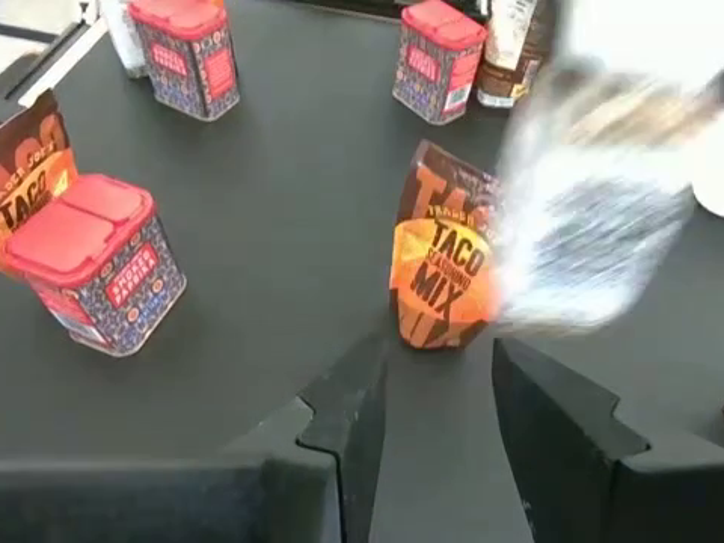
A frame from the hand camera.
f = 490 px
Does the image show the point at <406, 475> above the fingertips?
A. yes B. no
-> B
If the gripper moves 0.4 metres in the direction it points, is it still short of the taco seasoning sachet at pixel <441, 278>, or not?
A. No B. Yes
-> A
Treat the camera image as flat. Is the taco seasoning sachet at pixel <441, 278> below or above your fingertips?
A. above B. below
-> A
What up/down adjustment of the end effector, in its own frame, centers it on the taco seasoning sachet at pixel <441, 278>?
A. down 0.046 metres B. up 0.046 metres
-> A
